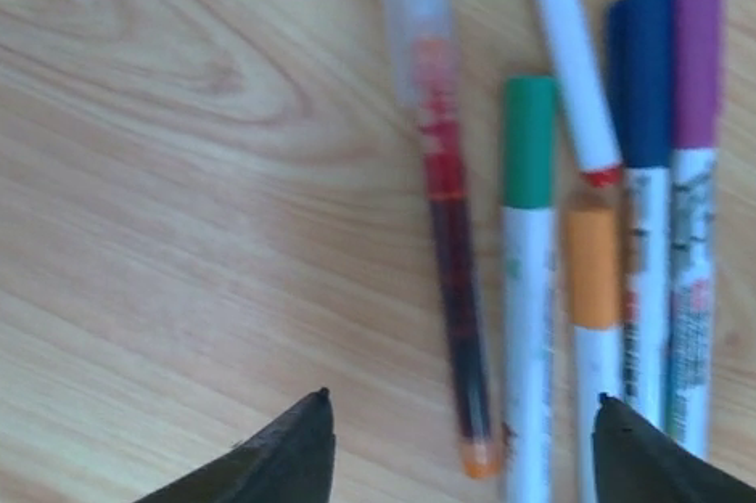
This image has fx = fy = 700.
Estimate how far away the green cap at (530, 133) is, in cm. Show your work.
Real span: about 3.0 cm
Opposite edges: (529, 208), (531, 76)
Apparent span = sqrt((531 - 529)^2 + (208 - 76)^2) = 132 px
Distance = focal length * real span / apparent span = 700 * 3.0 / 132 = 15.9 cm
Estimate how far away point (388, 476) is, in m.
0.194
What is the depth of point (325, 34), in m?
0.159
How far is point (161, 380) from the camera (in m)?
0.177
